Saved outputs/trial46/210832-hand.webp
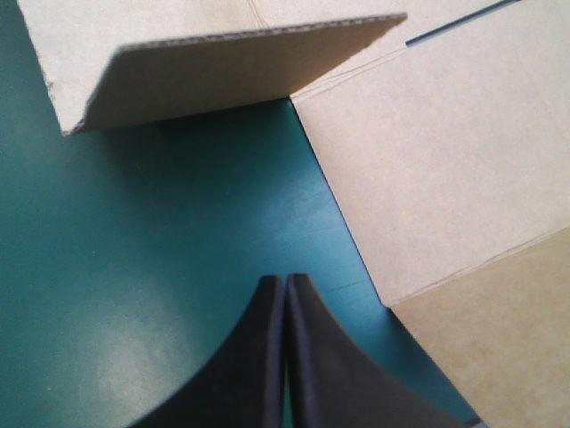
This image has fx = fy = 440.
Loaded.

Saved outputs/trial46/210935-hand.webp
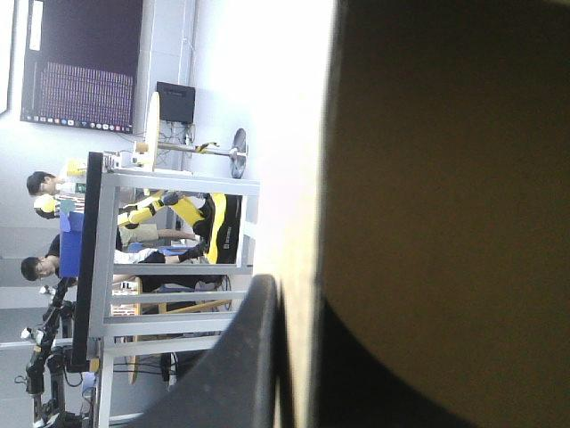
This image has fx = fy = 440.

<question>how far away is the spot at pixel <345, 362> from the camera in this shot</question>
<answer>7.6 centimeters.</answer>
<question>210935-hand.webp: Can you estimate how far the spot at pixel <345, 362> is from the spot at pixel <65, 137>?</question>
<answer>494.8 centimeters.</answer>
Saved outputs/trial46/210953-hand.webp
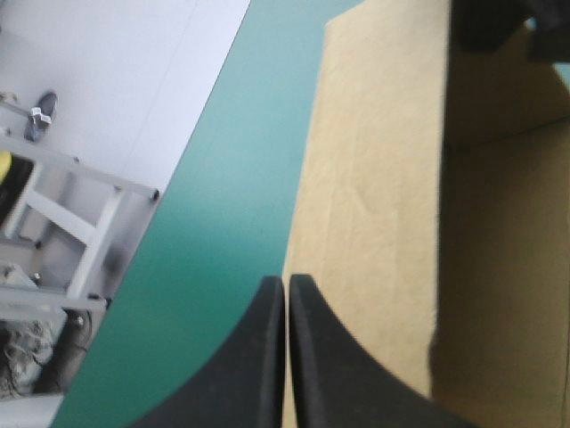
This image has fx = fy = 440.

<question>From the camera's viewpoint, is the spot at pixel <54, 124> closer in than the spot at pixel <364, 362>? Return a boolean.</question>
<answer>False</answer>
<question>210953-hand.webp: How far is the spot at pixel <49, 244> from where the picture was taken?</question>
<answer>257.1 centimeters.</answer>
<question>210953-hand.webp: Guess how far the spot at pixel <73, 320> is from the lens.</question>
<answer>214.2 centimeters.</answer>
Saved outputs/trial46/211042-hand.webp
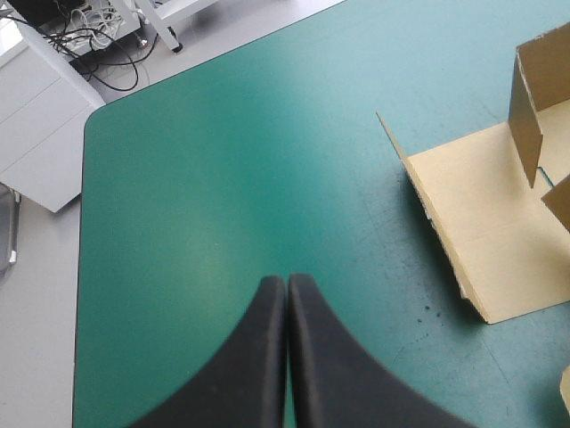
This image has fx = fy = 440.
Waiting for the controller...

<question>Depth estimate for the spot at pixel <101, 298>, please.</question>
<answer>51.2 centimeters.</answer>
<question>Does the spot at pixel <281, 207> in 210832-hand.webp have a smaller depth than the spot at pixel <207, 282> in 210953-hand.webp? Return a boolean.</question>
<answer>True</answer>
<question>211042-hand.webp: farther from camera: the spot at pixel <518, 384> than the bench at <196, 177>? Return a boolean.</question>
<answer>False</answer>
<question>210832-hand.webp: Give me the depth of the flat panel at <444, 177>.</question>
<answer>19.5 centimeters.</answer>
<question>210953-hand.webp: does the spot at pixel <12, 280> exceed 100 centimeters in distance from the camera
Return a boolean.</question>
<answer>True</answer>
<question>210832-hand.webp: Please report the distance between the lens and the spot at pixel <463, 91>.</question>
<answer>20.2 centimeters.</answer>
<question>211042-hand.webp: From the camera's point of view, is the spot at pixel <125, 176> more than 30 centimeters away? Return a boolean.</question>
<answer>True</answer>
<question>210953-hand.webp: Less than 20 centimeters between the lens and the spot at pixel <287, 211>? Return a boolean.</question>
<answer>False</answer>
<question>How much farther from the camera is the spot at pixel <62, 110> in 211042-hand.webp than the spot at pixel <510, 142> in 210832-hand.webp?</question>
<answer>127.7 centimeters.</answer>
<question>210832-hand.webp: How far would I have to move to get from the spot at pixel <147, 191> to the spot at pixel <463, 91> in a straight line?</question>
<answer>15.1 centimeters.</answer>
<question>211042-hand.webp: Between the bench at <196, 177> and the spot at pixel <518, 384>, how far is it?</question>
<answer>39.6 centimeters.</answer>
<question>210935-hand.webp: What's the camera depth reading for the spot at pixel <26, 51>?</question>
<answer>428.5 centimeters.</answer>
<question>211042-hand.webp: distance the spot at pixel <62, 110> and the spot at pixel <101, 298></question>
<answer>116.0 centimeters.</answer>
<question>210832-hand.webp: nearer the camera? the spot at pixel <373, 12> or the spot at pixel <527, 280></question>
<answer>The spot at pixel <527, 280>.</answer>
